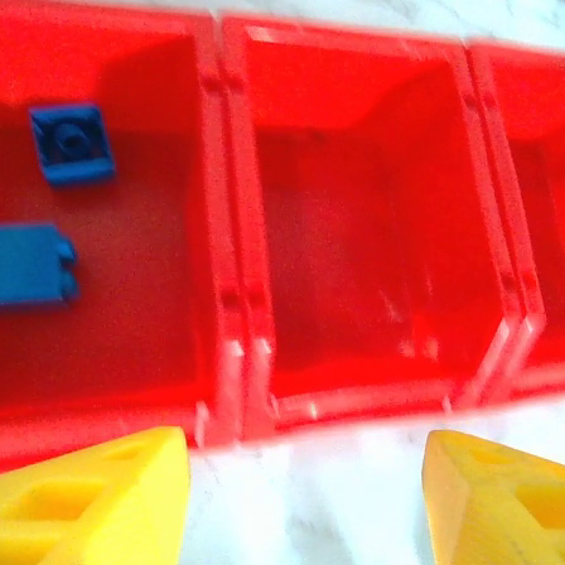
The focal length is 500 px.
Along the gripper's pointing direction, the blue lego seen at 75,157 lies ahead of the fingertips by 170 millimetres.
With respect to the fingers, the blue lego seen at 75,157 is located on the left.
